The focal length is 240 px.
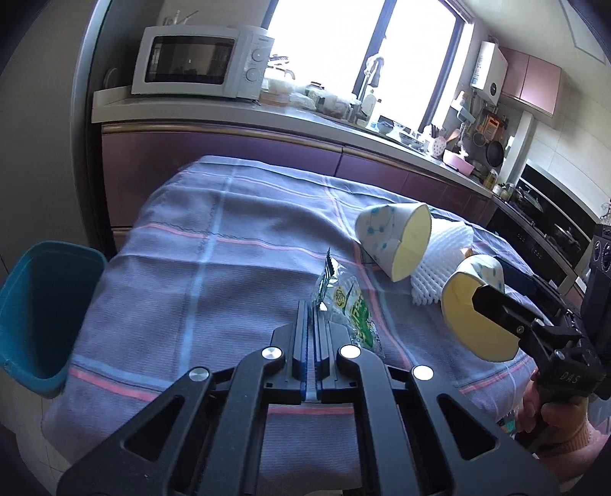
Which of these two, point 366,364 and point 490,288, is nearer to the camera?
point 366,364

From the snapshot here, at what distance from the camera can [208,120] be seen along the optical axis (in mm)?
494

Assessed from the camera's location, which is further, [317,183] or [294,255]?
[317,183]

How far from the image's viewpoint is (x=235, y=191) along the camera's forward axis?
0.952ft

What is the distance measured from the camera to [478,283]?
0.116 metres

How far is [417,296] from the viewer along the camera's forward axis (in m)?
0.230

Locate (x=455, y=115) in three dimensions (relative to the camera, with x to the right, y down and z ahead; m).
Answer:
(1.149, -1.028, 1.360)

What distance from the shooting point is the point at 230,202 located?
0.858ft

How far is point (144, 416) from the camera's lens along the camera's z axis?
0.040m

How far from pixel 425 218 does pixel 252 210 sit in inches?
7.55

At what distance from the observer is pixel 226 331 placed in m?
0.142

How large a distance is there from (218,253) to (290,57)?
126.2 cm

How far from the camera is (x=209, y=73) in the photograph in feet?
1.774

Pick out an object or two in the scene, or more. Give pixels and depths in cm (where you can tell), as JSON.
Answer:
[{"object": "teal bin", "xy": [46, 305]}, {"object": "checked purple tablecloth", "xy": [214, 267], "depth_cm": 17.7}, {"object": "green-and-clear snack wrapper", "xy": [346, 305]}]

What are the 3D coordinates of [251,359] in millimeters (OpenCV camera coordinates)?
(-19, 38, 71)

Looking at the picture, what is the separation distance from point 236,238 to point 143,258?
0.306 ft

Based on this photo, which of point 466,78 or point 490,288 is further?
point 466,78

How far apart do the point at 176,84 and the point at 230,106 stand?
10.33 inches
